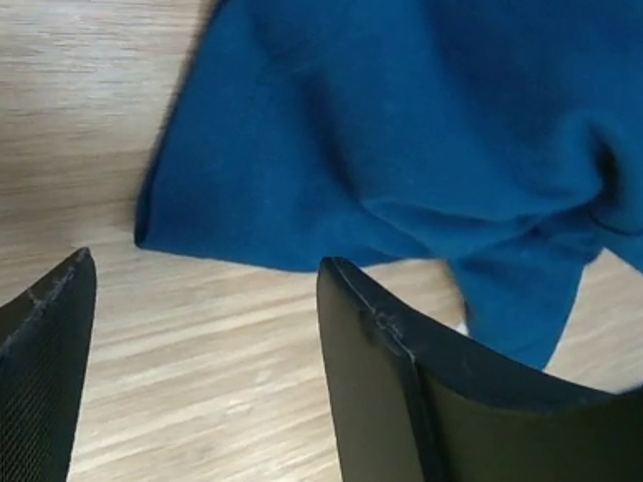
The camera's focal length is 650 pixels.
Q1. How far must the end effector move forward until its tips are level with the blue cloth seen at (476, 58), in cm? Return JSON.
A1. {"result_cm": 6.2}

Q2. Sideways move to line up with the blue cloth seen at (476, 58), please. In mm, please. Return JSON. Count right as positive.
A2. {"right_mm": 74}

